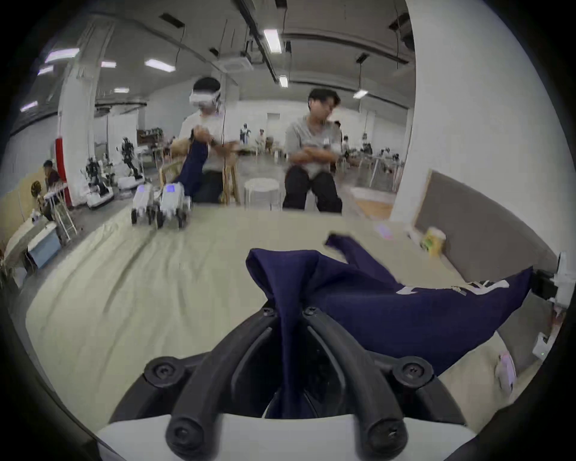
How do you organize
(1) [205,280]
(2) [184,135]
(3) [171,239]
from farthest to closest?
(2) [184,135]
(3) [171,239]
(1) [205,280]

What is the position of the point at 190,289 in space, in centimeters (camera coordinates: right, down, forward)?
(-26.5, 15.7, 39.5)

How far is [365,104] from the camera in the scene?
629.5 centimetres

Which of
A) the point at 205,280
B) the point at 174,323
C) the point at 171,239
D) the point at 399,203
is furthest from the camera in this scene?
the point at 399,203

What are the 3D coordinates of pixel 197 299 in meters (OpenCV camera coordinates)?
(-0.230, 0.173, 0.374)

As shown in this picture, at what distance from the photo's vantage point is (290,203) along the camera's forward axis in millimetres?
1120

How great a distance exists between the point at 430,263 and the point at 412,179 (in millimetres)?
815

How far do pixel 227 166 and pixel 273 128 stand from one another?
25.124 ft

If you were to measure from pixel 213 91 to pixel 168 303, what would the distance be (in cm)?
116.7

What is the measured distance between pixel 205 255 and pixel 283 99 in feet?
28.24

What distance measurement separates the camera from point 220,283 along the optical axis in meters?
0.43

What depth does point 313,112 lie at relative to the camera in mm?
1040

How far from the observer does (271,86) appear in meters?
6.10

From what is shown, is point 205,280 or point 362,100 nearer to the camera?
point 205,280

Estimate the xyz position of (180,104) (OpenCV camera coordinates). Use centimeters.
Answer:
(-555.9, -654.6, 603.6)

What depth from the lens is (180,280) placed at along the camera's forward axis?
41.6cm

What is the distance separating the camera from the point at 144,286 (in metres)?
0.36

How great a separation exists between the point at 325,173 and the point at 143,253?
125.8 centimetres

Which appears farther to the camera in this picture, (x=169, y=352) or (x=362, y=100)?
(x=362, y=100)

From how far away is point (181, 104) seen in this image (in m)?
6.04

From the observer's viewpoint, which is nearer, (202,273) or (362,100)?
(202,273)

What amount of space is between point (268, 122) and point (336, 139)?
7499mm

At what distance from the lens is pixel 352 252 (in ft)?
1.86
